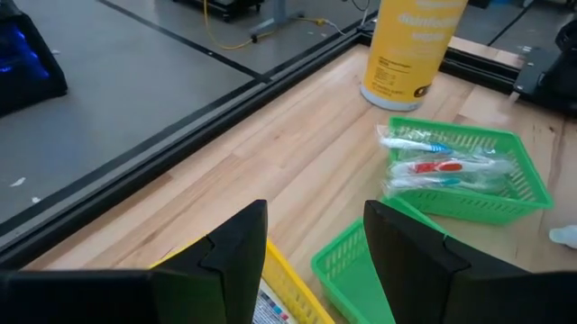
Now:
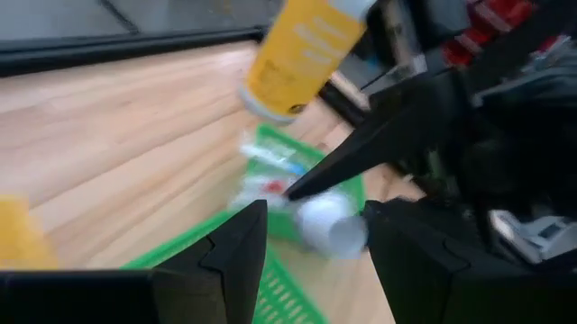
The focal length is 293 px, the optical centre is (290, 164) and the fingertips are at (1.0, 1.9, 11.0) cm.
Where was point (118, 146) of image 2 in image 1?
[283, 170]
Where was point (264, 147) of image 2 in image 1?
[401, 135]
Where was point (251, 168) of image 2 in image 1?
[394, 158]
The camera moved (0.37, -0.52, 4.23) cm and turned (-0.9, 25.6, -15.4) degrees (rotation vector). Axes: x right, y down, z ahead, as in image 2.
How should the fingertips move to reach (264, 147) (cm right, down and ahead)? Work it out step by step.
Same point in image 1: (401, 135)
Lens distortion: small
Without the rotation = (401, 135) rotated by (0.9, -25.6, 15.4) degrees = (271, 144)
Parallax in x = 271 − 264 = 7 px, too small to triangulate
Depth by eye ≈ 31.3 cm
Right of the camera = (x − centre x) × depth / focal length = (264 − 290) × 31.3 / 293 = -2.8 cm
Down from the camera = (y − centre y) × depth / focal length = (147 − 164) × 31.3 / 293 = -1.8 cm
Offset = (right, down, depth) − fingertips = (-2.8, -1.8, 31.3) − (1.0, 1.9, 11.0) = (-3.8, -3.7, 20.3) cm
Would the fingertips close on that exact spot? no
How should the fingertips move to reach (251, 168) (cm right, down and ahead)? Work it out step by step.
Same point in image 1: (394, 158)
Lens distortion: small
Without the rotation = (394, 158) rotated by (0.9, -25.6, 15.4) degrees = (259, 163)
Parallax in x = 259 − 251 = 8 px, too small to triangulate
Depth by eye ≈ 28.0 cm
Right of the camera = (x − centre x) × depth / focal length = (251 − 290) × 28.0 / 293 = -3.7 cm
Down from the camera = (y − centre y) × depth / focal length = (168 − 164) × 28.0 / 293 = 0.4 cm
Offset = (right, down, depth) − fingertips = (-3.7, 0.4, 28.0) − (1.0, 1.9, 11.0) = (-4.7, -1.5, 17.0) cm
Would the fingertips close on that exact spot? no
